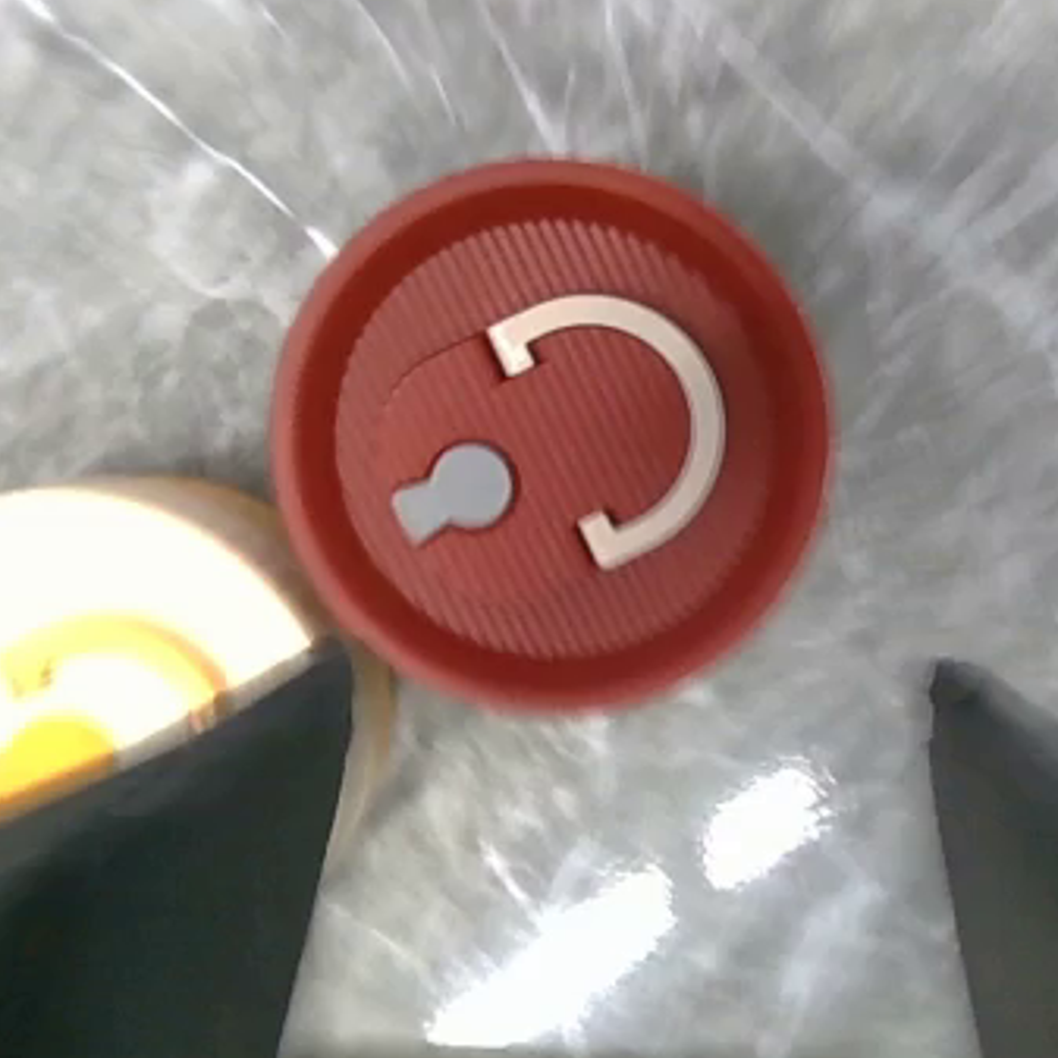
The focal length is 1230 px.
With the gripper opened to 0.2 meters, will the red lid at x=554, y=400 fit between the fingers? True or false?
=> true
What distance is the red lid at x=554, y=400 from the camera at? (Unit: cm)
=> 25 centimeters
